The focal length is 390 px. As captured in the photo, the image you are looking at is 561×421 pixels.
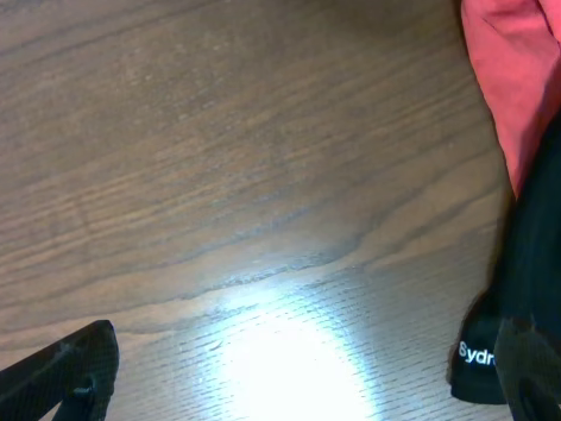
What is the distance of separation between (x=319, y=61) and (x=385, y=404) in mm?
236

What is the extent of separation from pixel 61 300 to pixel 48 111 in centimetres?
12.8

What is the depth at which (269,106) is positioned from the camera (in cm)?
24.3

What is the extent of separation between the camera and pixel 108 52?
24.8 cm

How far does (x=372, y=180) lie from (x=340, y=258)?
55 millimetres

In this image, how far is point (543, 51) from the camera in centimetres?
21.4

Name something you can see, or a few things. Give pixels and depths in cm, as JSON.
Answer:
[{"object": "red garment", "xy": [521, 69], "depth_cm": 21.6}]

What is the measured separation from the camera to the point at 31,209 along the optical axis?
0.268 metres

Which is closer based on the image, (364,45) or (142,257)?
(364,45)

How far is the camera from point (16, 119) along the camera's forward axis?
0.853 ft

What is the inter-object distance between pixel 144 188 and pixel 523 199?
238 mm

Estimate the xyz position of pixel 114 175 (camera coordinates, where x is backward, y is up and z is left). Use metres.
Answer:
(-0.259, 0.023, 0.108)

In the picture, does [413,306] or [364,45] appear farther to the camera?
[413,306]

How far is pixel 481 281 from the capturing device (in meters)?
0.247

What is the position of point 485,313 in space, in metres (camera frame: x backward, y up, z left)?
(-0.243, -0.067, -0.134)

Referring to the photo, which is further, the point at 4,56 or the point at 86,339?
the point at 4,56

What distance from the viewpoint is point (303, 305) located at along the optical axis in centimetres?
26.0

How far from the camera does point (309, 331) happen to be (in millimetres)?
263
